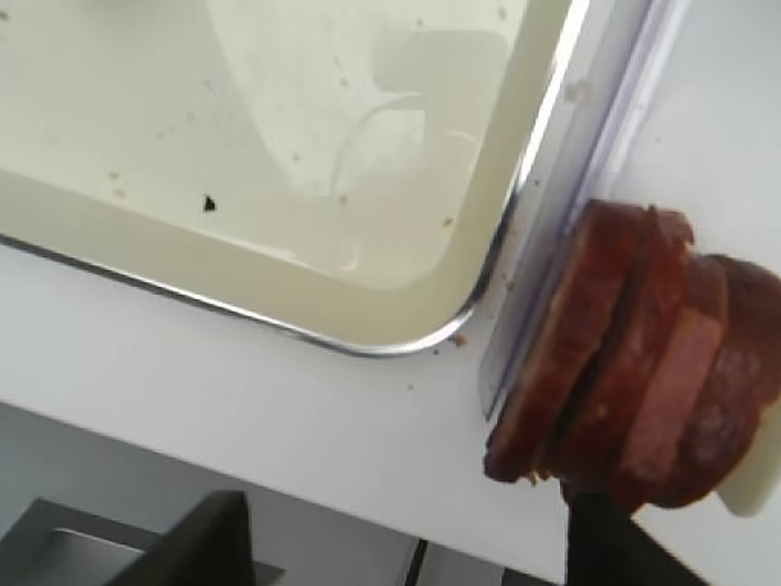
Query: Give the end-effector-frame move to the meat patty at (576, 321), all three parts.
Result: Move 3.0 cm to the right, 2.9 cm up and 2.8 cm forward.
